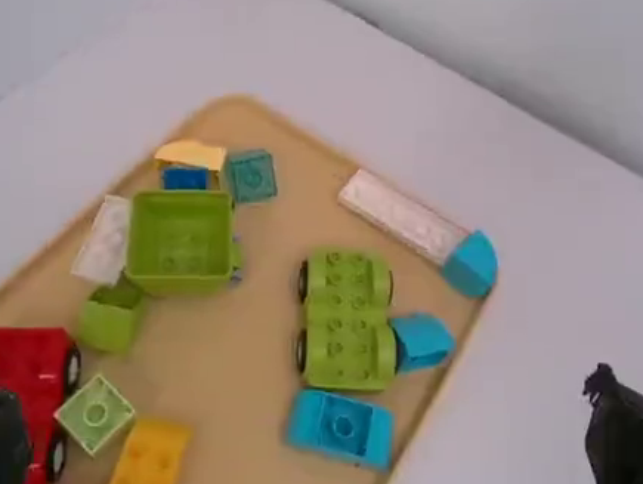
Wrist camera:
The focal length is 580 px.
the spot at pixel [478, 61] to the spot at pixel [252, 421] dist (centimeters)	39.5
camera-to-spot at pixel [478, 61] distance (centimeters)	55.2
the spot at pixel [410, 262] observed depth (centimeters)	43.0
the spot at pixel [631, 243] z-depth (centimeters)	47.5
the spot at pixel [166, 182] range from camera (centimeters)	39.8
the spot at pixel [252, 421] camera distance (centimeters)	35.7
